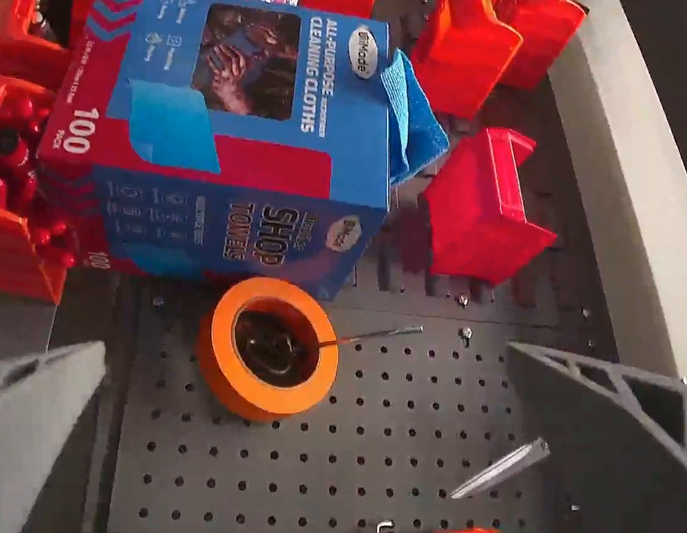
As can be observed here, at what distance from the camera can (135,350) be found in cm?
50.8

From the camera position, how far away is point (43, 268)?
418 mm

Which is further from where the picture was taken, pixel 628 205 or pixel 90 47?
pixel 628 205

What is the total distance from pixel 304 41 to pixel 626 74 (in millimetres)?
656

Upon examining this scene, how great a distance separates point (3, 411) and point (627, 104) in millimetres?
940

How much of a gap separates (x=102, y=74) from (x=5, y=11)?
10.1 cm

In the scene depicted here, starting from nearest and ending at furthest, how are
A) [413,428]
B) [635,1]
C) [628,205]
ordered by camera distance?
[413,428] → [628,205] → [635,1]

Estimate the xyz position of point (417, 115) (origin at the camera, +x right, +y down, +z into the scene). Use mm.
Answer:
(62, -122, 483)

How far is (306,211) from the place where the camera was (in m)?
0.411

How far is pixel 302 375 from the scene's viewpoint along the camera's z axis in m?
0.508

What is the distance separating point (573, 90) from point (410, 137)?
1.535ft

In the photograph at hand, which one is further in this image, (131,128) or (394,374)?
(394,374)

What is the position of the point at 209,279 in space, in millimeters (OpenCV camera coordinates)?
(-117, 14, 523)

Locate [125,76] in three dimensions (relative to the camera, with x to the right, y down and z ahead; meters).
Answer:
(-0.153, -0.131, 0.397)

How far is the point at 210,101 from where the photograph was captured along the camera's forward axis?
0.404 meters

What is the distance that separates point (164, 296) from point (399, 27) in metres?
0.494

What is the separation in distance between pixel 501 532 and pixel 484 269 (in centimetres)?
24.0

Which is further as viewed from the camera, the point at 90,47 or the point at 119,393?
the point at 119,393

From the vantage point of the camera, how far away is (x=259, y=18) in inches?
17.62

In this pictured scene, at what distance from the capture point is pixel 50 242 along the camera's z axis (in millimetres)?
391

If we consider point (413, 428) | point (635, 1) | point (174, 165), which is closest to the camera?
point (174, 165)

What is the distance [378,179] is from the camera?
41.3 centimetres

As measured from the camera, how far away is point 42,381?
9.8 centimetres
